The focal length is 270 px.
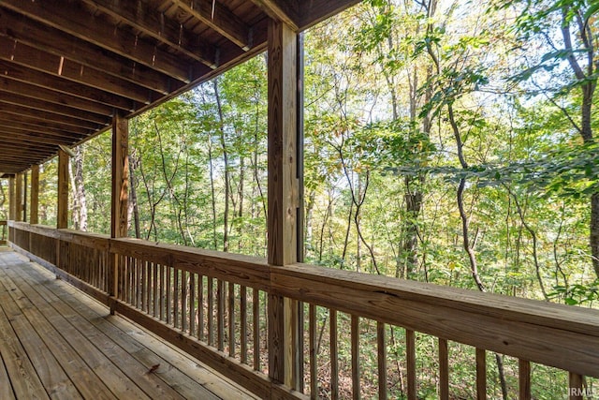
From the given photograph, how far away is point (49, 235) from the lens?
16.7 feet

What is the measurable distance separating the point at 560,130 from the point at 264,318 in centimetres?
539

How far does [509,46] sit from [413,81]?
1161mm

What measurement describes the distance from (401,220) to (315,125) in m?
2.00

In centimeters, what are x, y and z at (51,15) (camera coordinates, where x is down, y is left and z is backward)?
(-123, 165, -183)

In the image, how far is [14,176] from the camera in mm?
8492

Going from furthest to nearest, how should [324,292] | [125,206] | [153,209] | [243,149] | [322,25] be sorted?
[153,209] → [243,149] → [322,25] → [125,206] → [324,292]

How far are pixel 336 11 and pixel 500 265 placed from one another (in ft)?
13.2

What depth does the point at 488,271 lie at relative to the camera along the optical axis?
391 cm

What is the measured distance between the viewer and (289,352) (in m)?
1.67

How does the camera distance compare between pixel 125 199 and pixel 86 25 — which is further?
pixel 125 199

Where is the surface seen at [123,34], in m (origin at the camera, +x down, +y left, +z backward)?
(-1.32, 1.41, -2.18)

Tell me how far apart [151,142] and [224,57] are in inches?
205

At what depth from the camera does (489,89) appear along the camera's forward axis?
2.91 meters

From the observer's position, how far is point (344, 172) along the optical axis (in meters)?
4.01

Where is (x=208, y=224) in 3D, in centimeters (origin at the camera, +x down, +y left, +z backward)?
(62, 233, -698)

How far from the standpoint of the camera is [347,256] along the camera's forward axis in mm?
5781

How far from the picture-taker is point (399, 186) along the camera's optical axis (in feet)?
14.2

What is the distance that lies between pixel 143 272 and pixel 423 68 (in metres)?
4.21

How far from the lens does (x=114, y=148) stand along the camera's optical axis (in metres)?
3.35

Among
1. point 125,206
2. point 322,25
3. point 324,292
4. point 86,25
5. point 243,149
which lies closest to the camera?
point 324,292

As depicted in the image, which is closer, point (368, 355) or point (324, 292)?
point (324, 292)

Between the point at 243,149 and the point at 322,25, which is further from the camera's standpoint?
the point at 243,149
